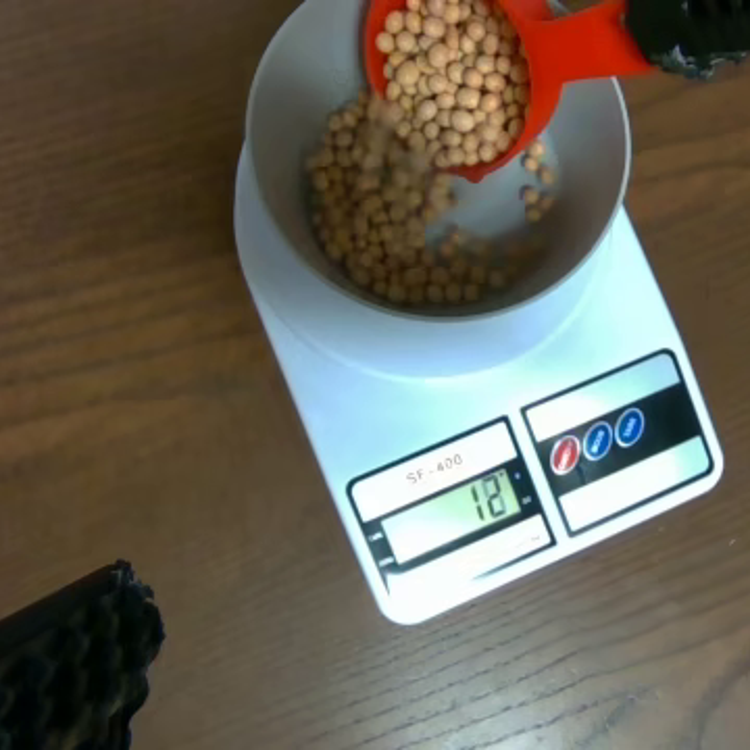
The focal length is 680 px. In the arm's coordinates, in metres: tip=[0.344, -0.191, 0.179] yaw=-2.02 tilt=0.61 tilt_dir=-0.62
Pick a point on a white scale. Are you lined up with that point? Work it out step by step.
White scale: at (511, 426)
Spot straight below the gripper: (409, 527)
Gap right in the image ≈ 0.039 m
Gap up in the image ≈ 0.039 m
Image right, in the arm's axes = (cos(yaw), sin(yaw)) = (cos(-2.02), sin(-2.02)) = (-0.434, -0.901)
Image up, in the arm's axes = (-sin(yaw), cos(yaw)) = (0.901, -0.434)
Move = gap right × image right + gap up × image up = 0.039 × (-0.434, -0.901) + 0.039 × (0.901, -0.434) = (0.018, -0.052) m
Goal = tip + move = (0.344, -0.191) + (0.018, -0.052) = (0.362, -0.243) m
Length of the move = √(0.018² + (-0.052)²) = 0.055 m
Lined up (within 0.02 m)? 0.055 ≥ 0.02, so no
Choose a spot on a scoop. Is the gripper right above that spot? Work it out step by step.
Scoop: at (580, 48)
Spot straight below the gripper: (409, 527)
Gap right in the image ≈ 0.037 m
Gap up in the image ≈ 0.130 m
Image right, in the arm's axes = (cos(yaw), sin(yaw)) = (cos(-2.02), sin(-2.02)) = (-0.434, -0.901)
Image up, in the arm's axes = (-sin(yaw), cos(yaw)) = (0.901, -0.434)
Move = gap right × image right + gap up × image up = 0.037 × (-0.434, -0.901) + 0.130 × (0.901, -0.434) = (0.101, -0.090) m
Goal = tip + move = (0.344, -0.191) + (0.101, -0.090) = (0.445, -0.281) m
Length of the move = √(0.101² + (-0.090)²) = 0.135 m
Lined up (within 0.02 m)? 0.135 ≥ 0.02, so no
